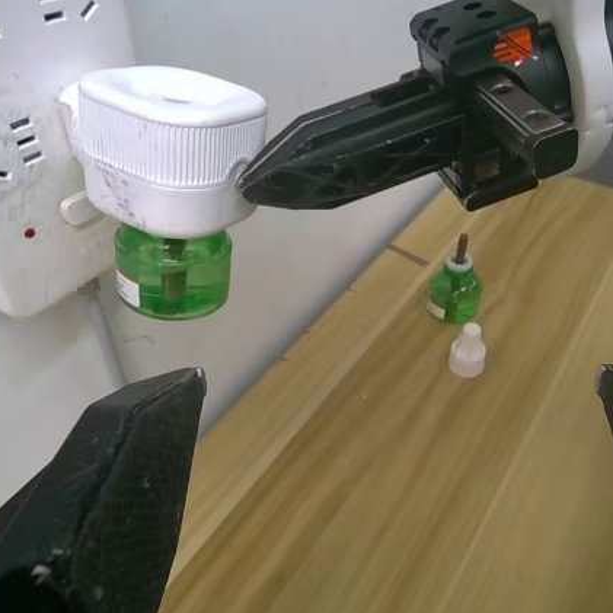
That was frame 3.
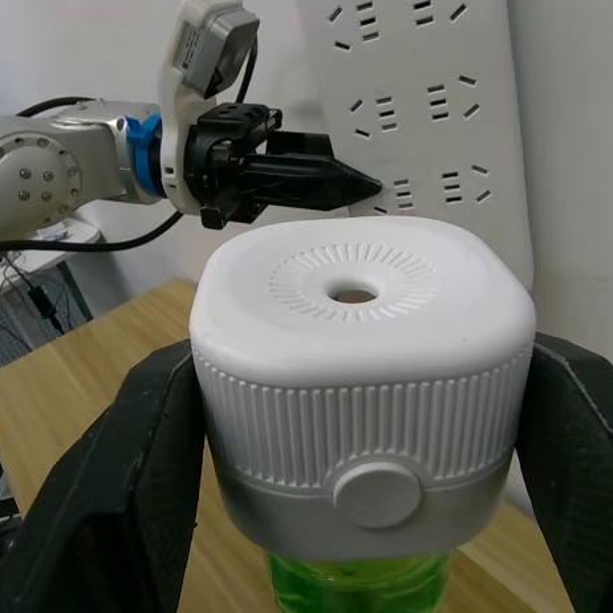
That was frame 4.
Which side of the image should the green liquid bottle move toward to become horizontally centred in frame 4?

left

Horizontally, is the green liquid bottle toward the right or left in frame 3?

left

